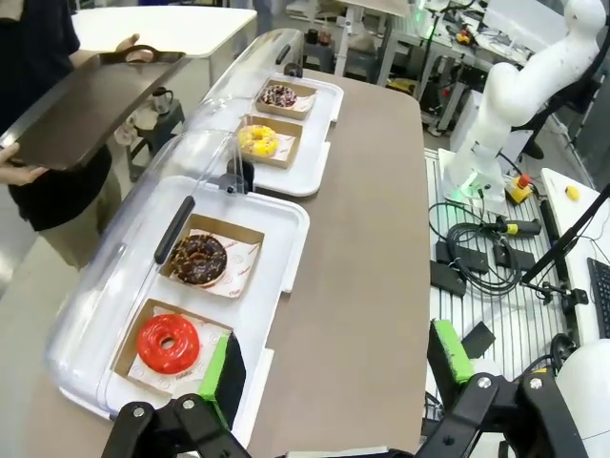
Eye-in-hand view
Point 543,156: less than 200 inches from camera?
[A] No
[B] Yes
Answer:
[B] Yes
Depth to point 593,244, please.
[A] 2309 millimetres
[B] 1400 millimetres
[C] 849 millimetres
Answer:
[C] 849 millimetres
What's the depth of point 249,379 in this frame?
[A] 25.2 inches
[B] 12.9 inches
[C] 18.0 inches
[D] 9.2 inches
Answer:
[C] 18.0 inches
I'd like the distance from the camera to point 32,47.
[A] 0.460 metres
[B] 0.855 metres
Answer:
[A] 0.460 metres
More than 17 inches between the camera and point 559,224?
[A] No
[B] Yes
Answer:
[B] Yes
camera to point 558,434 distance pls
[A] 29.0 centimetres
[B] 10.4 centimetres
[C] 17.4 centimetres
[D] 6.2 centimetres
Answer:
[D] 6.2 centimetres
